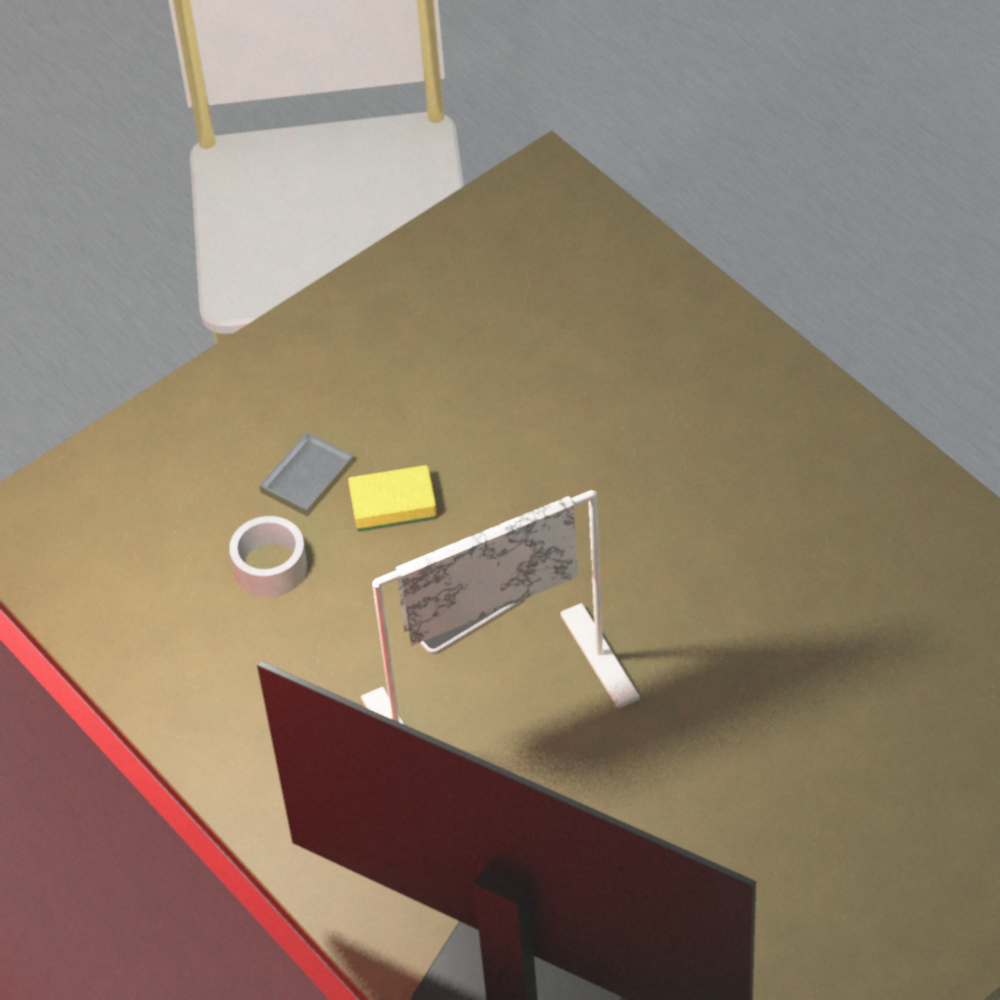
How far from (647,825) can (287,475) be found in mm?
721

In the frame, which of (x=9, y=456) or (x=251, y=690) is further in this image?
(x=9, y=456)

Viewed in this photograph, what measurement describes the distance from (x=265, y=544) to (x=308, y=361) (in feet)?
1.033

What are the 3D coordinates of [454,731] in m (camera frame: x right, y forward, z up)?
(-0.057, 3.837, -0.288)

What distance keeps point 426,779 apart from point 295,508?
2.692 ft

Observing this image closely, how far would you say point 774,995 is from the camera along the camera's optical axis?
359.1 centimetres

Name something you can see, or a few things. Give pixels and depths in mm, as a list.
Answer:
- sponge [392, 498]: 4027 mm

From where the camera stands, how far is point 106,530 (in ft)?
13.312

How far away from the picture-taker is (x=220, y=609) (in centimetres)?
397.0

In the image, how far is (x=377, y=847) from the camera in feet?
11.480

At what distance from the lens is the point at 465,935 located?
3649mm

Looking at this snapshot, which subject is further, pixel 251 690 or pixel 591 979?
pixel 251 690

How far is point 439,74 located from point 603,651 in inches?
57.23

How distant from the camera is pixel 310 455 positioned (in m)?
4.113

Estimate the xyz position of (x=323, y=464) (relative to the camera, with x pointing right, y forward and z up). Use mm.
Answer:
(-234, 4103, 47)

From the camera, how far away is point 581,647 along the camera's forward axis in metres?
3.898

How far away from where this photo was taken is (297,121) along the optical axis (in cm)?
575.9

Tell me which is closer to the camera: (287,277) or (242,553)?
(242,553)
